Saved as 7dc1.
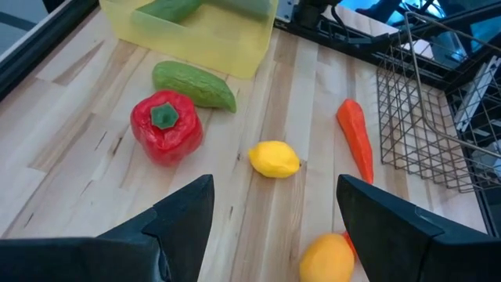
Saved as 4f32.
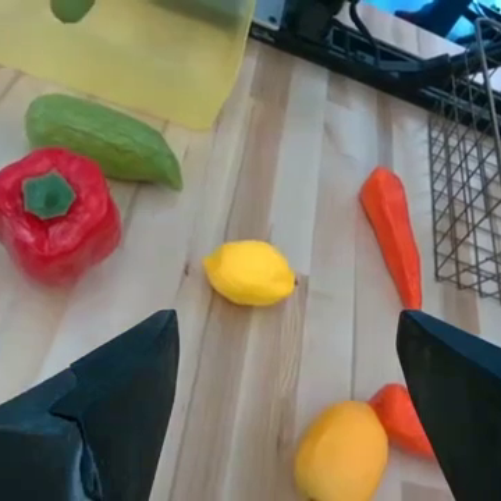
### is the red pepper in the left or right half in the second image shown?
Left

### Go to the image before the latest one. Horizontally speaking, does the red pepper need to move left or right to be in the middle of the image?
Right

